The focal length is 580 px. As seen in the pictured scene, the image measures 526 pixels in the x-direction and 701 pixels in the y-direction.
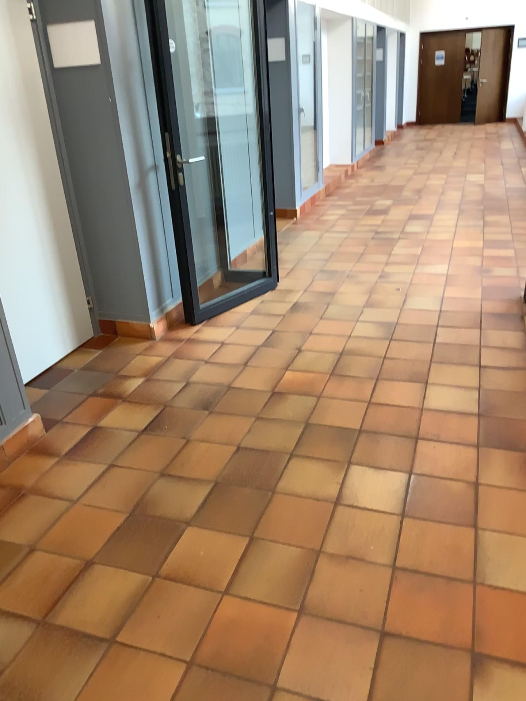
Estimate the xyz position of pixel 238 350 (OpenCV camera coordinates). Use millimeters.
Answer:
(-143, 47, 3539)

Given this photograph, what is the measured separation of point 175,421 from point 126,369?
689 millimetres

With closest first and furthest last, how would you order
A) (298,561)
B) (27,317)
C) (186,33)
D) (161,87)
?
(298,561)
(27,317)
(161,87)
(186,33)

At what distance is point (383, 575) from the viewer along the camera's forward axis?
188 centimetres

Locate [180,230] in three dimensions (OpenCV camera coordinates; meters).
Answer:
(-0.51, -0.71, 3.65)

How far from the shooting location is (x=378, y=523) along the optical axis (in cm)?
211

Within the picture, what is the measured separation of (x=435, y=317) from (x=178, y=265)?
5.59ft

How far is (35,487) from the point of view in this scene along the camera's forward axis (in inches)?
95.0

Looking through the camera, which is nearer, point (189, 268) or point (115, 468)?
point (115, 468)

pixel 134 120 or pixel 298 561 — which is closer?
pixel 298 561

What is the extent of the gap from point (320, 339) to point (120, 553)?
195 centimetres

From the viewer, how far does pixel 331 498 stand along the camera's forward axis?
225 cm

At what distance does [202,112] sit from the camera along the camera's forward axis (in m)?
4.08

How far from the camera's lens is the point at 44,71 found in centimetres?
320

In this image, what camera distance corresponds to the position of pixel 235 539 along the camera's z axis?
207cm

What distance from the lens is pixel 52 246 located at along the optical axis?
3336 millimetres

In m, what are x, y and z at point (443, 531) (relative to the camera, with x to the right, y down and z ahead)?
(0.64, 0.66, 2.05)

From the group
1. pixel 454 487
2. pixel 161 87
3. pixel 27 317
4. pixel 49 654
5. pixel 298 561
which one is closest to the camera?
pixel 49 654

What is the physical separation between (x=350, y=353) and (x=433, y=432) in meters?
0.89

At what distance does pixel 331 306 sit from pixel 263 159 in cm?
122

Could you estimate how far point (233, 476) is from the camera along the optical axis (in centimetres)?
240

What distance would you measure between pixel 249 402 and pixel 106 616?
1.36 metres

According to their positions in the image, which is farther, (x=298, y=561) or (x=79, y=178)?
(x=79, y=178)
